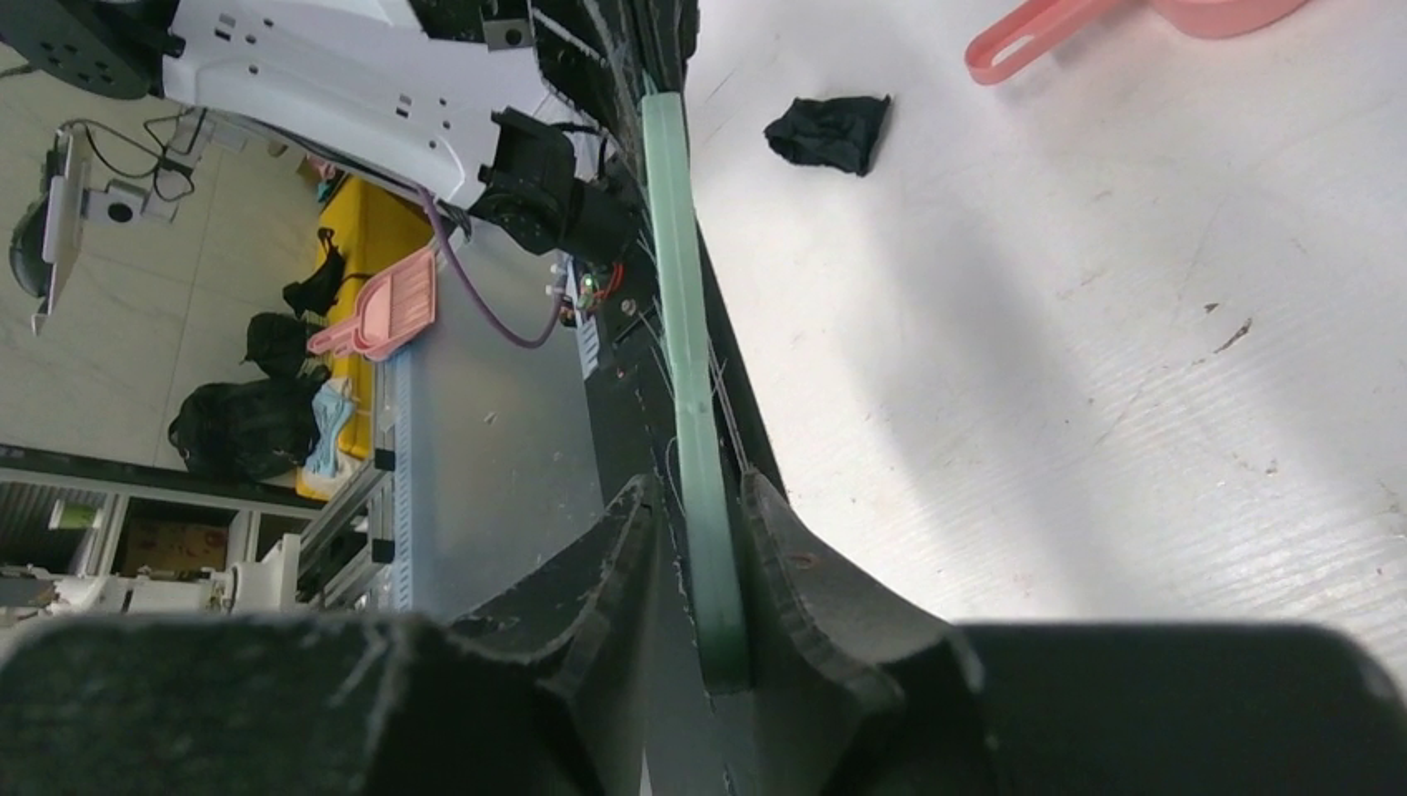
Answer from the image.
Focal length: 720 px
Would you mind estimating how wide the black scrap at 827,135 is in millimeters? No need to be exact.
46 mm

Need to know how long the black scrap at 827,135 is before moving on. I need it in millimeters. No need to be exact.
It's about 69 mm long.

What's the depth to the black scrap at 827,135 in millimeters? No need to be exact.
Looks like 471 mm.

